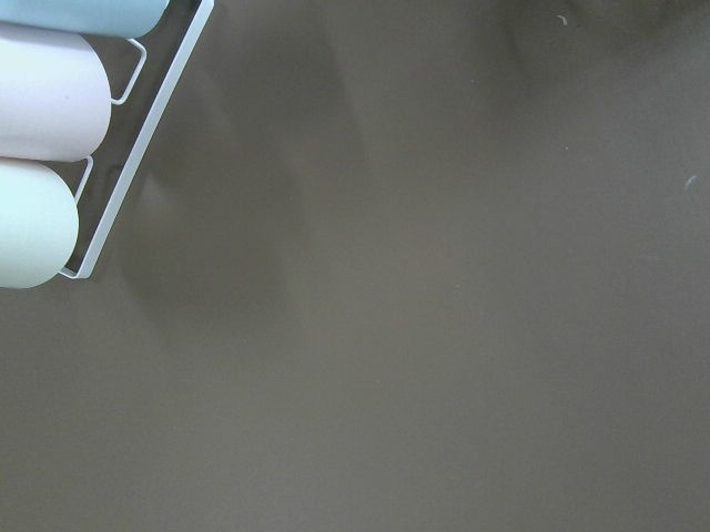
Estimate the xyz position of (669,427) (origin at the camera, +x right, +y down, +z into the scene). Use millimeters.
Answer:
(204, 103, 334)

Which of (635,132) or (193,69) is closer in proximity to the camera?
(635,132)

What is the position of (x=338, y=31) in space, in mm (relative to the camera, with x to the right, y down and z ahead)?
(-11, -161, 348)

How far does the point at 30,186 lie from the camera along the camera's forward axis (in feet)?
0.783

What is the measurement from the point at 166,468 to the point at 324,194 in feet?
0.744

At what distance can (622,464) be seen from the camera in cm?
33.7

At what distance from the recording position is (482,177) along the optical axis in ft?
1.125

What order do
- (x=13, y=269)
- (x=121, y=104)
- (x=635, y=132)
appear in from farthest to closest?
(x=121, y=104), (x=635, y=132), (x=13, y=269)

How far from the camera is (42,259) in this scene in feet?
0.802

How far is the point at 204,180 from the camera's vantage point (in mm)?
365

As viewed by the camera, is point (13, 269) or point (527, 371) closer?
point (13, 269)

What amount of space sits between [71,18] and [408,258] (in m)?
0.229

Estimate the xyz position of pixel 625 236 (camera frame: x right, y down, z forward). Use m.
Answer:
(0.175, -0.021, 0.334)

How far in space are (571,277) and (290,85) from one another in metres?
0.229

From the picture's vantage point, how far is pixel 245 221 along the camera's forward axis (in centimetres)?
36.2

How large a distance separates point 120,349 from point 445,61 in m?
0.305

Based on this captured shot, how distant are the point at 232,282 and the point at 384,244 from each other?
0.110 m

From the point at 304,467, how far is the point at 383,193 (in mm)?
198

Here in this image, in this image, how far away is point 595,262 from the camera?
0.337 m

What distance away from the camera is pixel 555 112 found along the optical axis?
33.8 cm

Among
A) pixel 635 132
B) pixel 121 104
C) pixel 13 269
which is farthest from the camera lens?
pixel 121 104

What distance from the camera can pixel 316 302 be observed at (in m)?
0.358

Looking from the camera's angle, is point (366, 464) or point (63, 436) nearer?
point (366, 464)
